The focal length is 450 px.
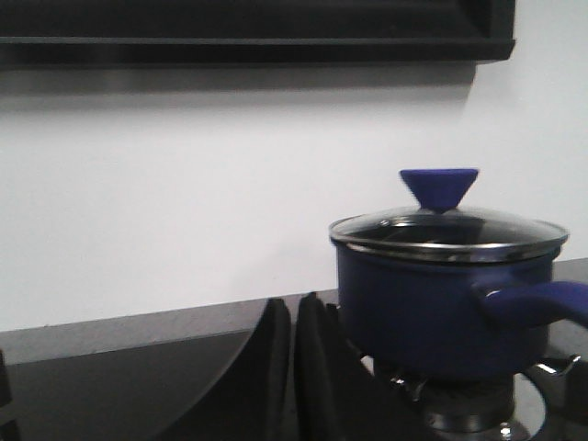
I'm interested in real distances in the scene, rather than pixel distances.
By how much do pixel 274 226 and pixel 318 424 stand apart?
0.53 metres

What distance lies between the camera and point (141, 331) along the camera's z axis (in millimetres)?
528

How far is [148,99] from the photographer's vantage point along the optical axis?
538 mm

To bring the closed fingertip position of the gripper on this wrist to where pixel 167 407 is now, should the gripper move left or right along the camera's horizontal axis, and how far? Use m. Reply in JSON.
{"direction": "left", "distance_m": 0.108}

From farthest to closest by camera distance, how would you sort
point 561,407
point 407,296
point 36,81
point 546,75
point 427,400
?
point 546,75 > point 36,81 > point 561,407 > point 427,400 > point 407,296

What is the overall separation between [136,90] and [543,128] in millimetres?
558

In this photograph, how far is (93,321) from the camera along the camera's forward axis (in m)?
0.56

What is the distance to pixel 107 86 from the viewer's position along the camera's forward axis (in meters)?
0.53

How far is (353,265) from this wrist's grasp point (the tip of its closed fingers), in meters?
0.21

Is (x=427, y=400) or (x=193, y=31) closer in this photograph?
(x=427, y=400)

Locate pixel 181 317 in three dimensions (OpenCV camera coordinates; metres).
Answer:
(-0.139, 0.142, 0.560)

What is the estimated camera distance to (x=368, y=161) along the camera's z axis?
60.9cm

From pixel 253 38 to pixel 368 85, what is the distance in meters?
0.17

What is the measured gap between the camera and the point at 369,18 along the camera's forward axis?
1.764 ft

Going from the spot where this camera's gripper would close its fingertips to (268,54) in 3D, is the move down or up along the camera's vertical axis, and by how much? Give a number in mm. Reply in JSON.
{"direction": "up", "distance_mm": 194}

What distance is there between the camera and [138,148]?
1.780 feet

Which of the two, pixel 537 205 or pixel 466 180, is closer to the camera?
pixel 466 180

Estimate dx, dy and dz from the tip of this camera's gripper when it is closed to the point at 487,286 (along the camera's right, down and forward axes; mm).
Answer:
(117, 18, 159)

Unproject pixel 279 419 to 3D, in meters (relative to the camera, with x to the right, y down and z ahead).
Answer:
(-0.002, 0.031, 0.065)

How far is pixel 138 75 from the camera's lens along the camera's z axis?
1.746ft

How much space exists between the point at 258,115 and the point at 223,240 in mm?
165

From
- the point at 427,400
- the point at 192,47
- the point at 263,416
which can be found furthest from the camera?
the point at 192,47

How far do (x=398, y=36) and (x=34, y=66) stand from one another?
39.6 centimetres

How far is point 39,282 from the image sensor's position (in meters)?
0.54

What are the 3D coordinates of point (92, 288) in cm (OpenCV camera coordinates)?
(-24.7, 10.5, 55.8)

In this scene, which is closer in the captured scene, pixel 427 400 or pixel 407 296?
pixel 407 296

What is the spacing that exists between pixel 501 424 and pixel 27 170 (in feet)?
1.74
